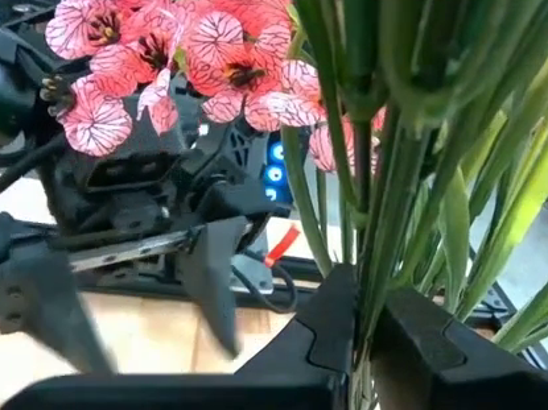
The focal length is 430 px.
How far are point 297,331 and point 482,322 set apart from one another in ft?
1.636

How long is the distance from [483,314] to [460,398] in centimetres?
51.0

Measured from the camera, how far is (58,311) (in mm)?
209

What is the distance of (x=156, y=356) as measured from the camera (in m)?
0.379

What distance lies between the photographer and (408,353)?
0.217ft

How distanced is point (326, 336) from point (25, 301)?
0.193m

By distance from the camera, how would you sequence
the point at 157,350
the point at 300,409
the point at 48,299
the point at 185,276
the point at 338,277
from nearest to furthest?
the point at 300,409
the point at 338,277
the point at 48,299
the point at 185,276
the point at 157,350

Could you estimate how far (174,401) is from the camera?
35 mm

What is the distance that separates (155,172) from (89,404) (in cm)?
21.9

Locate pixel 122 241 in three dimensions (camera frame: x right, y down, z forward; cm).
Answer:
(-8.4, 2.1, 25.1)

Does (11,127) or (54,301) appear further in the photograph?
(11,127)

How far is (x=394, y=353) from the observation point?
0.074 metres

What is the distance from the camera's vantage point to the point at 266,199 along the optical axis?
0.287m

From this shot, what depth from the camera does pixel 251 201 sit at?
280mm

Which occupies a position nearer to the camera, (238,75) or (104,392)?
(104,392)

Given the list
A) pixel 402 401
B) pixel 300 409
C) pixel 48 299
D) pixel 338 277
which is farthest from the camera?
pixel 48 299

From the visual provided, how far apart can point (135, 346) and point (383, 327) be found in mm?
350

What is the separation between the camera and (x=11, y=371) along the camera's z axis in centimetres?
34.6

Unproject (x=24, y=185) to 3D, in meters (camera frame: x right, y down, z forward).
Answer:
(-0.299, -0.023, 0.557)

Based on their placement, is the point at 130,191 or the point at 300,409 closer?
the point at 300,409

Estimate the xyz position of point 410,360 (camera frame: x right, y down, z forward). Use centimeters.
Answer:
(2.2, 2.5, 6.6)

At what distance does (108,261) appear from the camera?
0.826ft

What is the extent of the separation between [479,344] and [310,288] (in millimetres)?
422
